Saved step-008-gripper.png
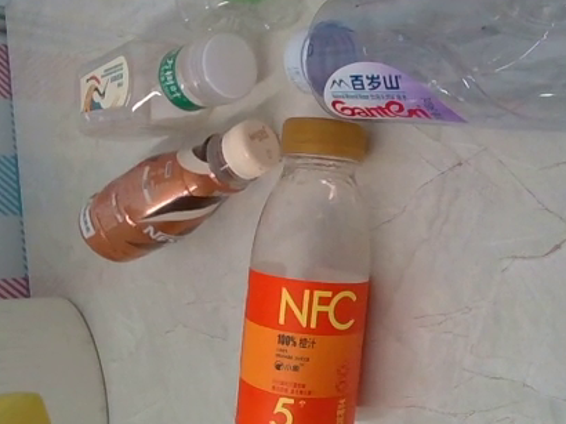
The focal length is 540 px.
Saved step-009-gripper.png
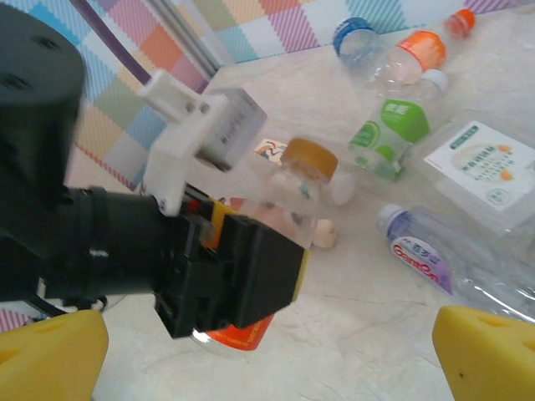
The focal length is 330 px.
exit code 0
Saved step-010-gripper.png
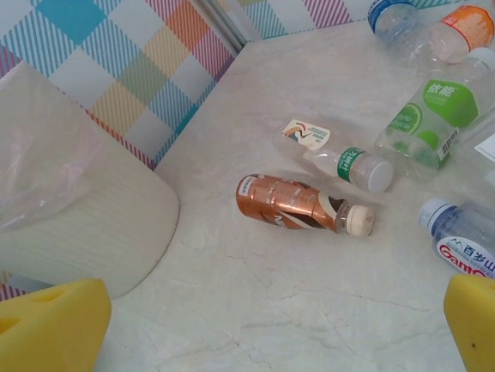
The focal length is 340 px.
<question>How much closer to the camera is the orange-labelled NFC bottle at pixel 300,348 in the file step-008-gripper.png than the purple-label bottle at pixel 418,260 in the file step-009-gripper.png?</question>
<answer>4.0 cm</answer>
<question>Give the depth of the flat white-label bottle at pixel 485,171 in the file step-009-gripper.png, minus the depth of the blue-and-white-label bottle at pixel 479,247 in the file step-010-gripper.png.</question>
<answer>4.0 cm</answer>
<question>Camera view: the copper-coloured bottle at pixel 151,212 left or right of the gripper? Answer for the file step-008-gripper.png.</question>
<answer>left</answer>
